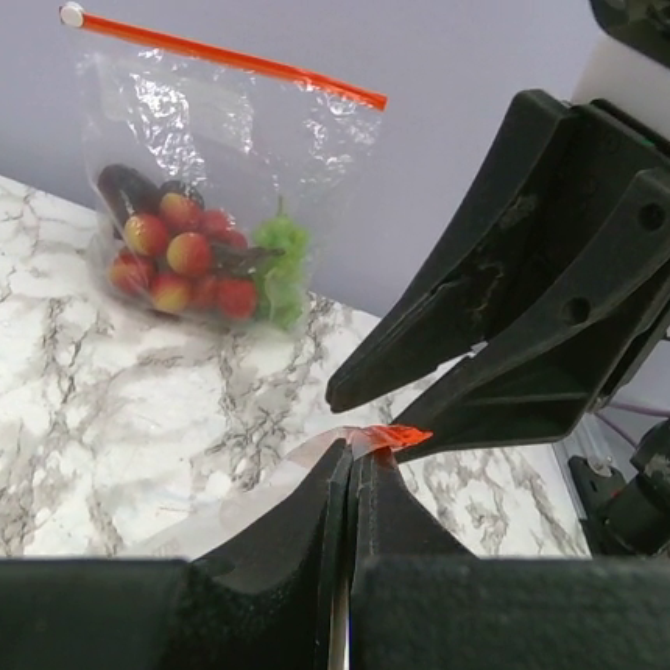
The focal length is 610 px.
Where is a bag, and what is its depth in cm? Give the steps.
Position in the image: (222, 153)
Edges: (151, 307), (225, 50)
Size in the image = √((225 − 151)² + (307 − 50)²) = 267 px
Physical size ≈ 22.5 cm
Distance from the camera = focal length × physical size / size in the image = 610 × 22.5 / 267 = 51.4 cm
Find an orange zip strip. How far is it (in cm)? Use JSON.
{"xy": [94, 24], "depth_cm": 47.7}
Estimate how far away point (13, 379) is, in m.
0.435
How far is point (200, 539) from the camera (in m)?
0.399
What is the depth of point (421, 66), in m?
0.619
